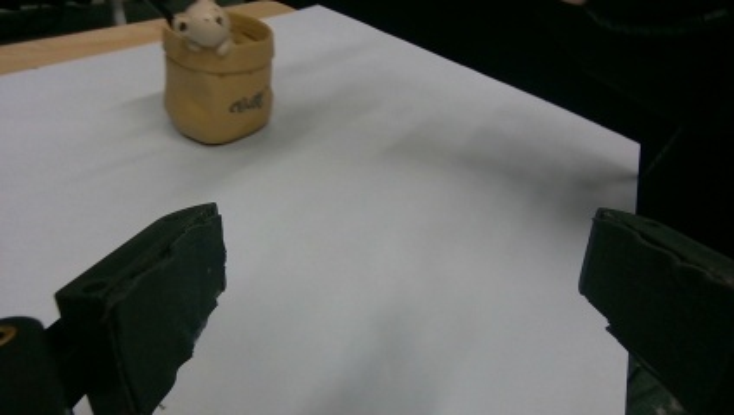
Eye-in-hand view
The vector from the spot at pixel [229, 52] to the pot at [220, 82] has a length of 0.021 meters.
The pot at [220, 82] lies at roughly 0.264 meters from the camera.
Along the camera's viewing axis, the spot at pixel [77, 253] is 0.207 meters out.
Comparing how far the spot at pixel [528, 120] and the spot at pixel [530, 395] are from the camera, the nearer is the spot at pixel [530, 395].
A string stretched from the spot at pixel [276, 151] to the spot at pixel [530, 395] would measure 0.245 meters.
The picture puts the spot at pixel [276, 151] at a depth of 0.309 meters.
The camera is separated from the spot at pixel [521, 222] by 0.309 meters.
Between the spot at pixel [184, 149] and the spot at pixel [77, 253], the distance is 0.108 meters.
